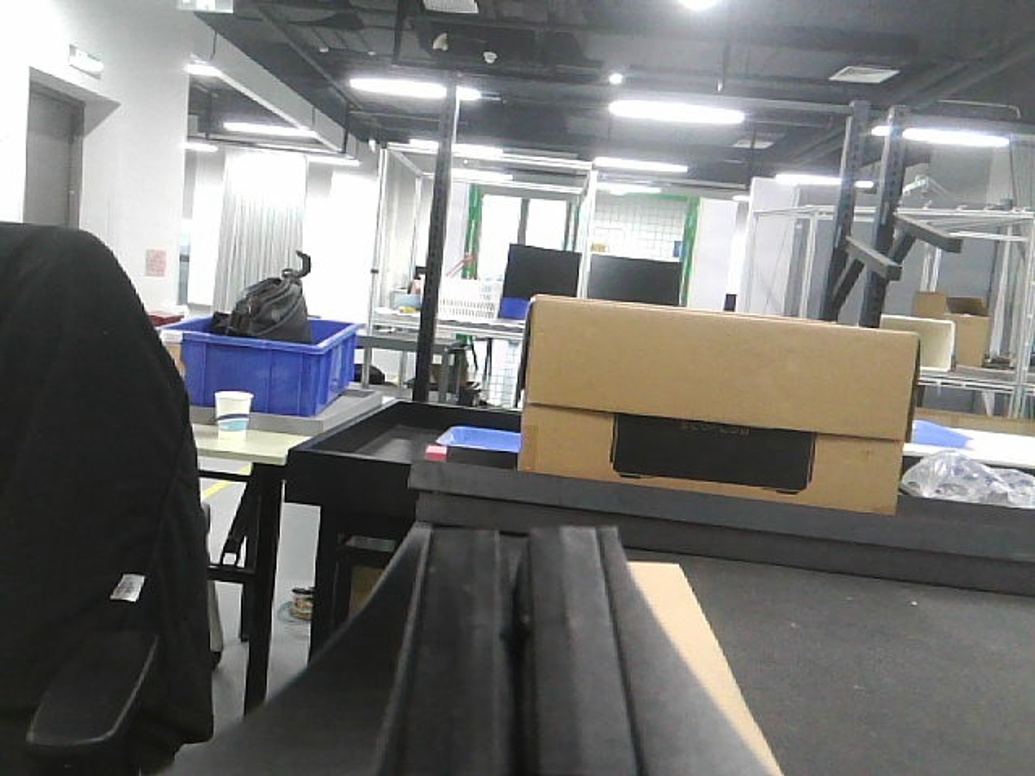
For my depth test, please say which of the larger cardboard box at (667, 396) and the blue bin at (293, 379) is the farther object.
blue bin
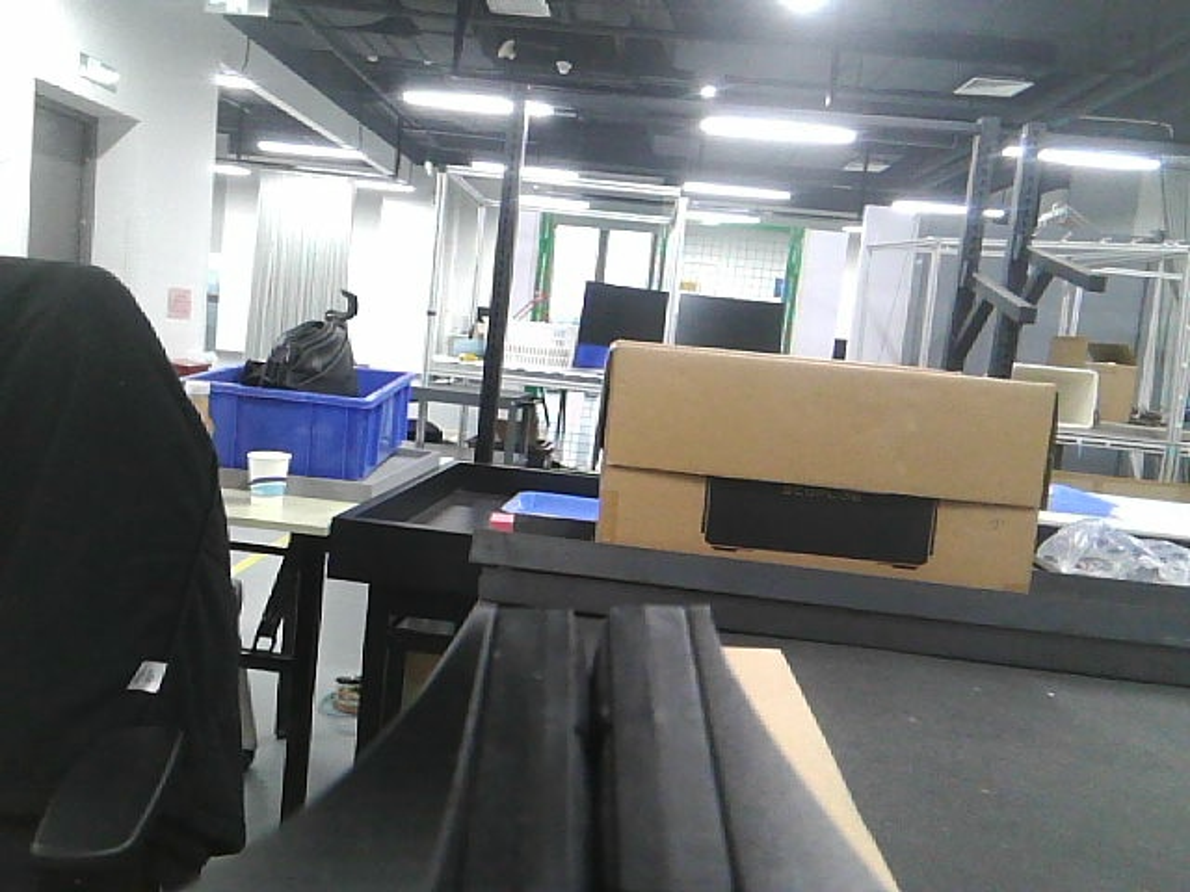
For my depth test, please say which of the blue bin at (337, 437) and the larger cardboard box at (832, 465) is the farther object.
blue bin
